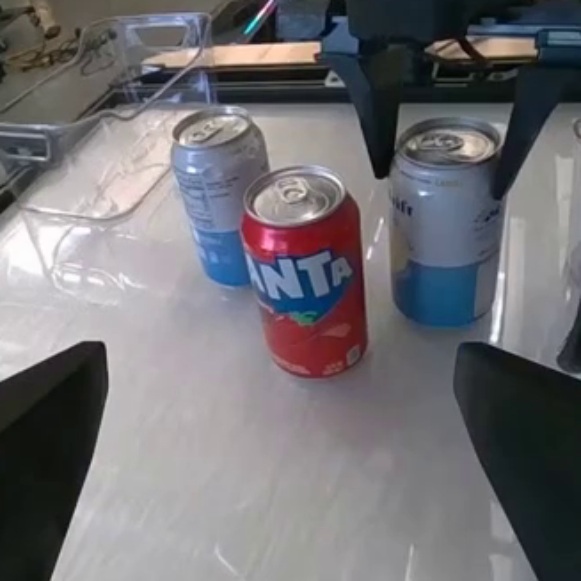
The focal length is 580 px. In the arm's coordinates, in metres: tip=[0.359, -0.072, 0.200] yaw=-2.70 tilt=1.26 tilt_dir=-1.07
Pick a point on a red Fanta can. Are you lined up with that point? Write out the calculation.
Red Fanta can: at (308, 274)
Spot straight below the gripper: below the image
Gap right in the image: about 0.007 m
Gap up in the image: about 0.156 m
Image right, in the arm's axes = (cos(yaw), sin(yaw)) = (cos(-2.70), sin(-2.70)) = (-0.904, -0.427)
Image up, in the arm's axes = (-sin(yaw), cos(yaw)) = (0.427, -0.904)
Move = gap right * image right + gap up * image up = 0.007 * (-0.904, -0.427) + 0.156 * (0.427, -0.904) = (0.060, -0.144) m
Target = tip + move = (0.359, -0.072) + (0.060, -0.144) = (0.419, -0.216) m
Distance to move = sqrt(0.060^2 + (-0.144)^2) = 0.156 m
Lined up (within 0.02 m)? 0.156 >= 0.02, so no
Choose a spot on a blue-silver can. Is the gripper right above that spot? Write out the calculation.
Blue-silver can: at (219, 194)
Spot straight below the gripper: below the image
Gap right in the image: about -0.042 m
Gap up in the image: about 0.259 m
Image right, in the arm's axes = (cos(yaw), sin(yaw)) = (cos(-2.70), sin(-2.70)) = (-0.904, -0.427)
Image up, in the arm's axes = (-sin(yaw), cos(yaw)) = (0.427, -0.904)
Move = gap right * image right + gap up * image up = -0.042 * (-0.904, -0.427) + 0.259 * (0.427, -0.904) = (0.149, -0.216) m
Target = tip + move = (0.359, -0.072) + (0.149, -0.216) = (0.508, -0.288) m
Distance to move = sqrt(0.149^2 + (-0.216)^2) = 0.262 m
Lined up (within 0.02 m)? 0.262 >= 0.02, so no
